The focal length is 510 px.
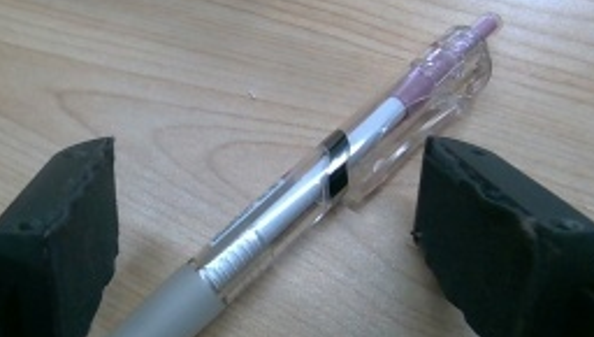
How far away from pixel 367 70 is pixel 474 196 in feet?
0.203

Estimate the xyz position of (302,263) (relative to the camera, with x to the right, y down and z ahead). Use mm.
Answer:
(1, 20, 108)

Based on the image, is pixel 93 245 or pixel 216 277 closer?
pixel 93 245

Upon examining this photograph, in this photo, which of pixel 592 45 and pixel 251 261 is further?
pixel 592 45

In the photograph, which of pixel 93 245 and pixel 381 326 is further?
pixel 381 326

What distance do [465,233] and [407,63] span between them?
0.064 meters

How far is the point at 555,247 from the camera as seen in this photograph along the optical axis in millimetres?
66

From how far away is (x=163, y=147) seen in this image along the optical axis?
0.394ft

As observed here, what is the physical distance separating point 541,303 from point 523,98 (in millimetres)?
73

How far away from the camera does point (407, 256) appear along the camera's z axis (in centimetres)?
10.9

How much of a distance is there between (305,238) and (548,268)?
5.3 centimetres

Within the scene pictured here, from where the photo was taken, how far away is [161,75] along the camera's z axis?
0.429ft

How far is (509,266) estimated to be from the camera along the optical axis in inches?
2.82

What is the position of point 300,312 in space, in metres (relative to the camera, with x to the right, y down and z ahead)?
(0.000, 0.028, 0.103)

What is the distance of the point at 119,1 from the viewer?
0.473ft

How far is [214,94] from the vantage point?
0.128m

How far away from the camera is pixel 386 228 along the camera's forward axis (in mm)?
112
